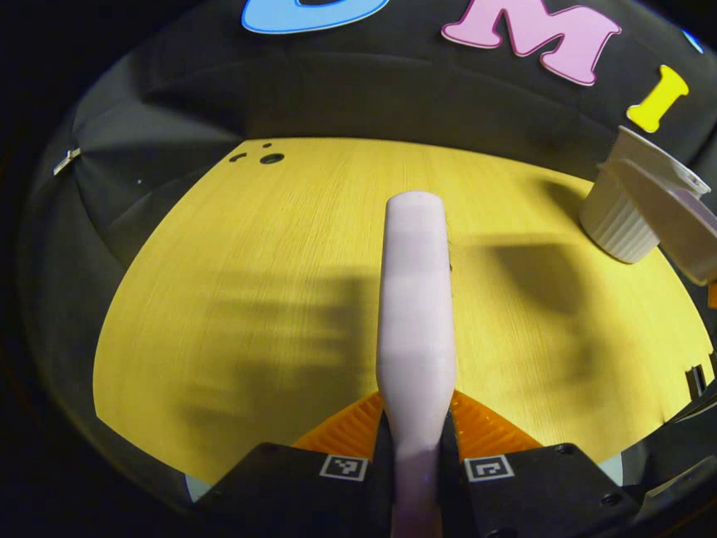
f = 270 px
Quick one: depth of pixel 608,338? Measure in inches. 9.5
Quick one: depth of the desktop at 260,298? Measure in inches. 11.9
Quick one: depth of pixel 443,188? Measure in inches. 18.5
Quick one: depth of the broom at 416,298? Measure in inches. 4.6
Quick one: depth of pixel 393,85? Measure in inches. 18.5
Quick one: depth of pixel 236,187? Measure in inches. 18.4
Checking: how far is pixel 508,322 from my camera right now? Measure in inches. 10.9
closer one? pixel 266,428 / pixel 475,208 pixel 266,428
